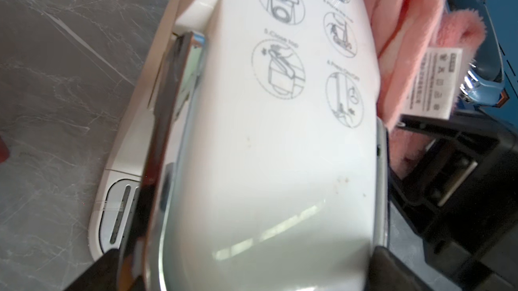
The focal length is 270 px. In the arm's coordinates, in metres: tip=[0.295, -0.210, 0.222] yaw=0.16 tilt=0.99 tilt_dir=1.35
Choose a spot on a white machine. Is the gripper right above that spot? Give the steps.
White machine: pixel (268, 220)
Where the gripper would land: (248, 261)
Gap right in the picture ≈ -0.009 m, ignoring height (the point only appears right of the landing spot because of the viewpoint)
Gap up in the picture ≈ 0.012 m
Picture right, in the arm's axes = (cos(yaw), sin(yaw)) = (cos(0.16), sin(0.16)) = (0.987, 0.159)
Picture up, in the arm's axes = (-sin(yaw), cos(yaw)) = (-0.159, 0.987)
Move = gap right * picture right + gap up * picture up = -0.009 * (0.987, 0.159) + 0.012 * (-0.159, 0.987) = (-0.011, 0.010) m
Goal = tip + move = (0.295, -0.210) + (-0.011, 0.010) = (0.284, -0.200) m
Distance to move = sqrt((-0.011)^2 + 0.010^2) = 0.015 m
Lined up (within 0.02 m)? 0.015 < 0.02, so yes
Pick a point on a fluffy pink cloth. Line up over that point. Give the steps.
Fluffy pink cloth: pixel (413, 23)
Where the gripper would land: (248, 261)
Gap right in the picture ≈ 0.076 m
Gap up in the picture ≈ 0.102 m
Picture right, in the arm's axes = (cos(yaw), sin(yaw)) = (cos(0.16), sin(0.16)) = (0.987, 0.159)
Picture up, in the arm's axes = (-sin(yaw), cos(yaw)) = (-0.159, 0.987)
Move = gap right * picture right + gap up * picture up = 0.076 * (0.987, 0.159) + 0.102 * (-0.159, 0.987) = (0.059, 0.113) m
Goal = tip + move = (0.295, -0.210) + (0.059, 0.113) = (0.354, -0.097) m
Distance to move = sqrt(0.059^2 + 0.113^2) = 0.127 m
Already lined up (within 0.02 m)? 0.127 >= 0.02, so no
